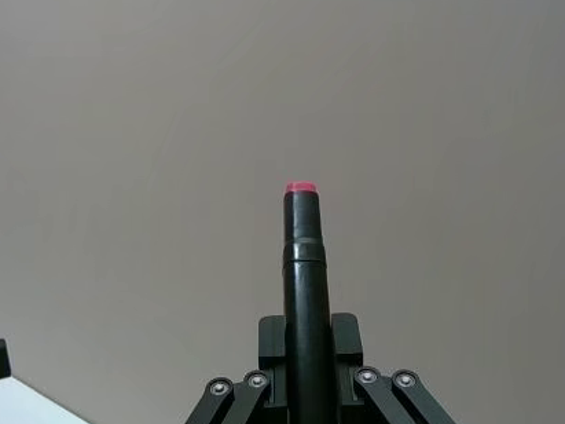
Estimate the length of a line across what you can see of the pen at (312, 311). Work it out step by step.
Real span ≈ 1.2 cm
Endpoints: (285, 312), (329, 311)
Span in the image = √((329 − 285)² + (312 − 311)²) = 44 px
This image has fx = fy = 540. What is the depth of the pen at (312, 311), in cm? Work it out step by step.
Distance = focal length × real span / span in the image = 540 × 1.2 / 44 = 14.7 cm
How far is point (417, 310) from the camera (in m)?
0.307
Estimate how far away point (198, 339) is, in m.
0.410
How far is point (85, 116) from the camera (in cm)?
45.4
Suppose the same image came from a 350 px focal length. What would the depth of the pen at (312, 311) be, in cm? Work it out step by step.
Distance = focal length × real span / span in the image = 350 × 1.2 / 44 = 9.5 cm
